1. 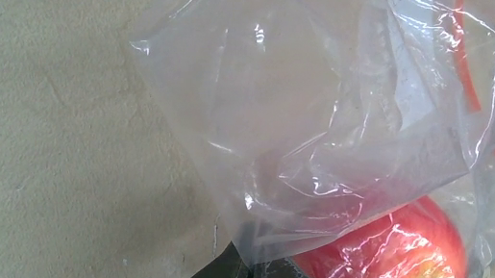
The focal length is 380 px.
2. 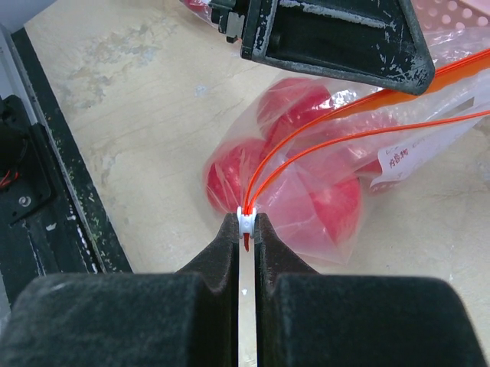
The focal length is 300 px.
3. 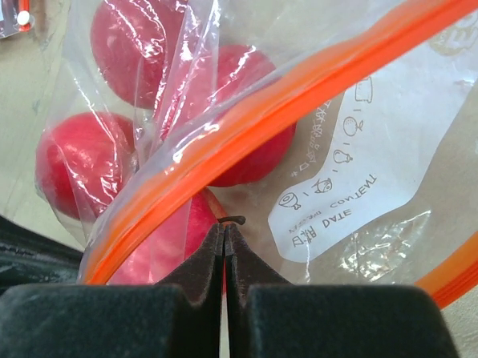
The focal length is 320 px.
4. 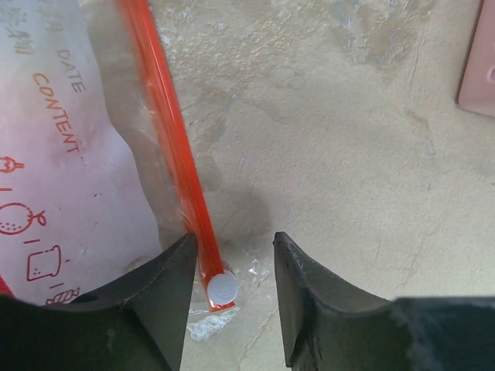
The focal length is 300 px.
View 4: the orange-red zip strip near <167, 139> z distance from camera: 14.0 centimeters.
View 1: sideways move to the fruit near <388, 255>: Right: 5.8 centimeters.
